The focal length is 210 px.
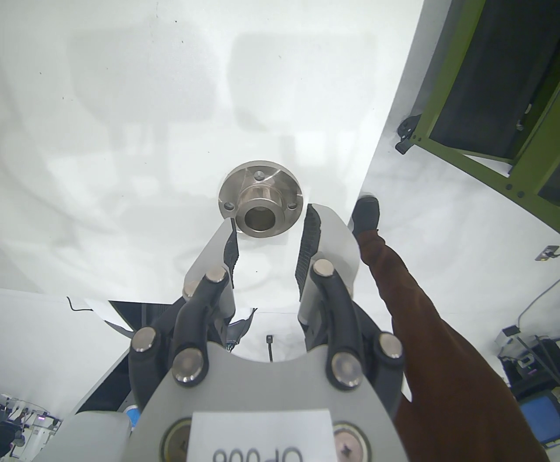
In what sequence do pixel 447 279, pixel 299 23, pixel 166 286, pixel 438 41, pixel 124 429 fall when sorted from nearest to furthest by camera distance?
pixel 299 23
pixel 166 286
pixel 124 429
pixel 438 41
pixel 447 279

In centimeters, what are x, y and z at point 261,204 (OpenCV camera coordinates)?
(-0.7, -0.9, 12.1)

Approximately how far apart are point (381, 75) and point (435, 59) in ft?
2.50

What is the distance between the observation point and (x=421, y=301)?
556 millimetres

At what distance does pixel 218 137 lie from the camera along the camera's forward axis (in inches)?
4.70

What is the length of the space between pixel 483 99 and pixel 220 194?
2.510ft

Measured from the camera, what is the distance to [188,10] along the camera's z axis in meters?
0.09

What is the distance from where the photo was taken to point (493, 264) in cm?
110.7

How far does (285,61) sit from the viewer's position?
0.320ft

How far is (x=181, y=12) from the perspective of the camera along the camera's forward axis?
86 mm

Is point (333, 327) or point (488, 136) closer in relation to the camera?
point (333, 327)

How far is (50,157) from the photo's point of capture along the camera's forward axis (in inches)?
4.91

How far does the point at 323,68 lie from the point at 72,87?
131 millimetres

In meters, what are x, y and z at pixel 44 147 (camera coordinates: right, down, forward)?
(-0.142, -0.046, 0.121)

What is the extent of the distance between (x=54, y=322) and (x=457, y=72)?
94.32 inches

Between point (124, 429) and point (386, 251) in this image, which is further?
point (386, 251)

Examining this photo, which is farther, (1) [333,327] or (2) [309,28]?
(2) [309,28]

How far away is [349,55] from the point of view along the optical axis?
9.5 cm

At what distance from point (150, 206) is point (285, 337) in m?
1.54

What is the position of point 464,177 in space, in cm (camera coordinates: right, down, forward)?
(78.2, -17.4, 79.2)

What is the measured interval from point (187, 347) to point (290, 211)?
0.310ft

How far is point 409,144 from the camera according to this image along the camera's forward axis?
0.63 metres

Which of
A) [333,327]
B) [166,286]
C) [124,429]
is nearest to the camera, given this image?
[333,327]
